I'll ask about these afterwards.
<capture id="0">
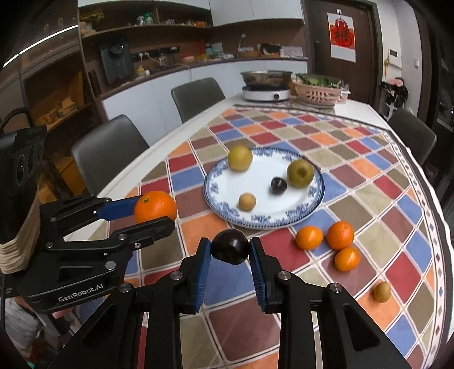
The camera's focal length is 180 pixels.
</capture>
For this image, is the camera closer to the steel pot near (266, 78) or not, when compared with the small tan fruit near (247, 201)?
no
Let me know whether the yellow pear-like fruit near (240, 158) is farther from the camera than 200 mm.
yes
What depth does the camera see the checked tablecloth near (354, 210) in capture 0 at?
239 mm
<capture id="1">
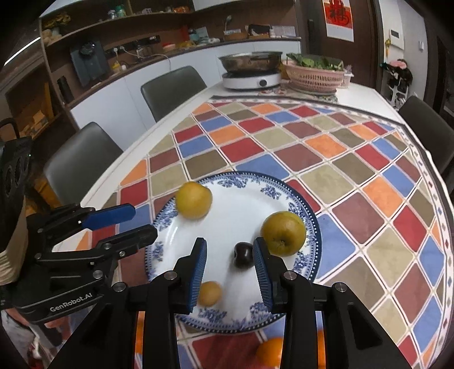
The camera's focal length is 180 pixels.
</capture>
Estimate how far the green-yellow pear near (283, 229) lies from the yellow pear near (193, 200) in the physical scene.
109 mm
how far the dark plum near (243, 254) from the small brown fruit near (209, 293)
52 mm
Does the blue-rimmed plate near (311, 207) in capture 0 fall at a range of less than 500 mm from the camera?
yes
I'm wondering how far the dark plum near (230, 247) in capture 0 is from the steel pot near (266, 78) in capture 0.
767 mm
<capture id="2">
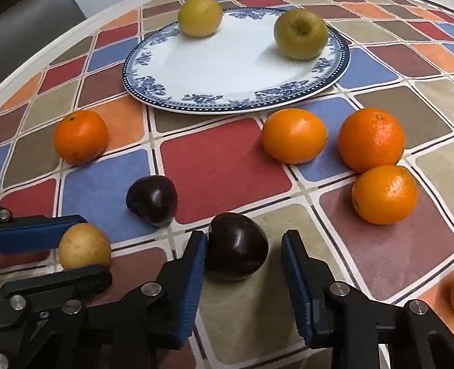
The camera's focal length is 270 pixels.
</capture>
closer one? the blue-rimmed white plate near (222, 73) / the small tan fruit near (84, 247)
the small tan fruit
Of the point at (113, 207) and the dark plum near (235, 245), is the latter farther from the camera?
no
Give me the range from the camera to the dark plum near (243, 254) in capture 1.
169 mm
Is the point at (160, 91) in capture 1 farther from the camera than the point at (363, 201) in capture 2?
yes
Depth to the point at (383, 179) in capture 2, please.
114 mm
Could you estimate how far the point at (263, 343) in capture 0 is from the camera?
135 mm
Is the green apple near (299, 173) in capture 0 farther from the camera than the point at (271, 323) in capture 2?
yes
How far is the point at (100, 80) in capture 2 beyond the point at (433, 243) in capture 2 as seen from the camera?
135 mm
